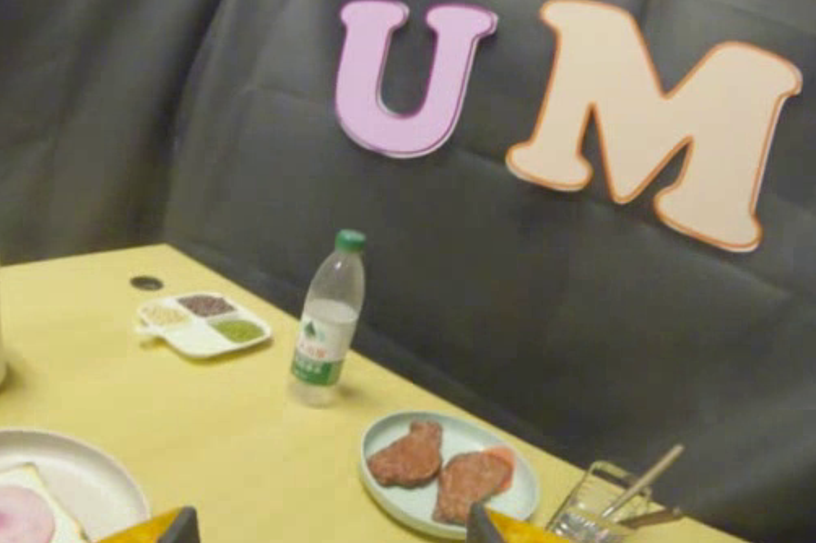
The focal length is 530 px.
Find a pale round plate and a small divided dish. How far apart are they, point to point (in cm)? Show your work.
Pale round plate: at (85, 477), depth: about 39.8 cm
Small divided dish: at (208, 327), depth: about 71.4 cm
Gap across the image: about 14.3 cm
Depth gap = 71.4 - 39.8 = 31.6 cm
Total distance = sqrt(gap across the image^2 + depth gap^2) = sqrt(14.3^2 + 31.6^2) = 34.7 cm
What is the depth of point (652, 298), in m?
0.592
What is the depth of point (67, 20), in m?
0.749
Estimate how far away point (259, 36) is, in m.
0.877
